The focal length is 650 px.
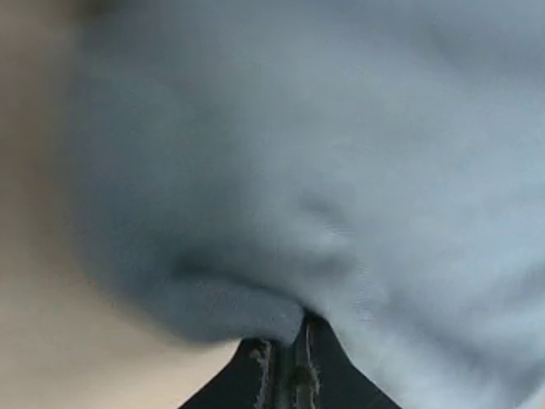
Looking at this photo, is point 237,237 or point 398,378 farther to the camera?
point 398,378

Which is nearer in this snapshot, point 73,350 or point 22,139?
point 22,139

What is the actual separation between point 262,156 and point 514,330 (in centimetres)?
13.1

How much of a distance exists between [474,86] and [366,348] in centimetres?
7.5

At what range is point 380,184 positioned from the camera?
0.472ft

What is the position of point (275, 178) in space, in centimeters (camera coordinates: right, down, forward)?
(0.1, -0.5, 12.8)

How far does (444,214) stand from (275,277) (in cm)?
4.8

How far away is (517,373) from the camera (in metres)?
0.233

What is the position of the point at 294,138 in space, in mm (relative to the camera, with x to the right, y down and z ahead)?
(4, -12, 125)

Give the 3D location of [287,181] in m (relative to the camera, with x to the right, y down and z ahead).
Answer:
(0.003, -0.004, 0.130)

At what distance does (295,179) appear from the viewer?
13.1 centimetres

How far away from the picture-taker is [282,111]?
0.120 metres

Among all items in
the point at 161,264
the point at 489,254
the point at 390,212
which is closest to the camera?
the point at 161,264

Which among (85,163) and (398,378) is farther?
(398,378)

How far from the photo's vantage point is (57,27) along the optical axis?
0.306 feet

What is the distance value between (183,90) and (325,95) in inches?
1.12

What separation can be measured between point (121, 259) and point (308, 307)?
0.049 metres

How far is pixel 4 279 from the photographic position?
112mm

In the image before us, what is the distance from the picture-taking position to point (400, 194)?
0.149 meters

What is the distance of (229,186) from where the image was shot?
12.3 centimetres

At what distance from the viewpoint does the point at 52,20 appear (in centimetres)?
9.2

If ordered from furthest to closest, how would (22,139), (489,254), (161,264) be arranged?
(489,254) > (161,264) > (22,139)
